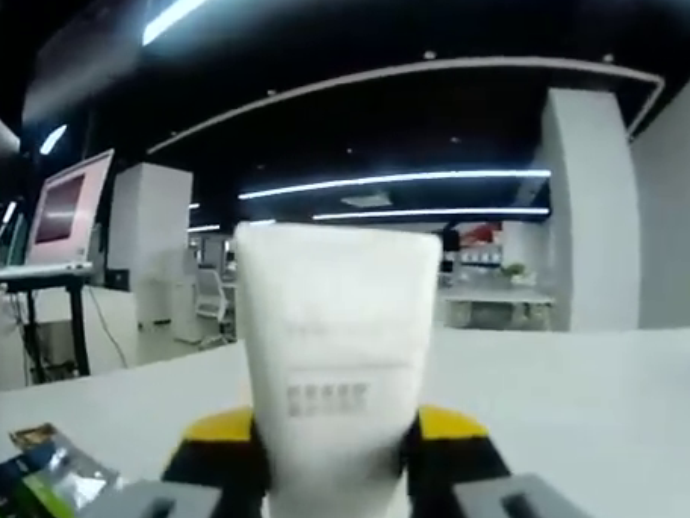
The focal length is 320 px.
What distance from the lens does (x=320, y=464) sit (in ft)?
0.27

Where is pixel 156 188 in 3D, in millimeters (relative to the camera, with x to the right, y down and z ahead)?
(-2876, -1118, 4207)

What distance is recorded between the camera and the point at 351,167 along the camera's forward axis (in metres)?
4.83

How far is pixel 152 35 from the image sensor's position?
1.51 m

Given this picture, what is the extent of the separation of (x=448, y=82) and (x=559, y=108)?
3.529 feet

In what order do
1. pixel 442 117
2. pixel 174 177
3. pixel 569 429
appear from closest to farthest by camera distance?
1. pixel 569 429
2. pixel 442 117
3. pixel 174 177

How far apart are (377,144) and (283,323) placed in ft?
14.30

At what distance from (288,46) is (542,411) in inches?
112.42

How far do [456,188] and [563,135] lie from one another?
2658mm

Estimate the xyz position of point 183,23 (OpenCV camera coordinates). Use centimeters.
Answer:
(-123.0, -187.8, 175.3)

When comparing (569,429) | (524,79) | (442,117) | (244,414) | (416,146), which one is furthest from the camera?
(416,146)

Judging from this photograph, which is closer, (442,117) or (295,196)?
(442,117)

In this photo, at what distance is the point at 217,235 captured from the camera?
516.4 cm

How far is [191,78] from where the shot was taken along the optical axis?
98.65 inches

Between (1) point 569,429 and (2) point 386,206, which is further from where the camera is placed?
(2) point 386,206

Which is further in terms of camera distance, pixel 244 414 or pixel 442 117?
pixel 442 117

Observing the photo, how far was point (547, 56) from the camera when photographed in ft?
6.09

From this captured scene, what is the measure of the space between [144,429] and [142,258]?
4559 millimetres

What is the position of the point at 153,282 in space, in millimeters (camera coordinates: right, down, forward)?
(-2788, 318, 4047)

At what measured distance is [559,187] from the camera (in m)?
2.39

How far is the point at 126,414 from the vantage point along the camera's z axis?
291 millimetres

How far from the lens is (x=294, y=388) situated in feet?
0.26

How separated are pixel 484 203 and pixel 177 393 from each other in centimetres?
508.2
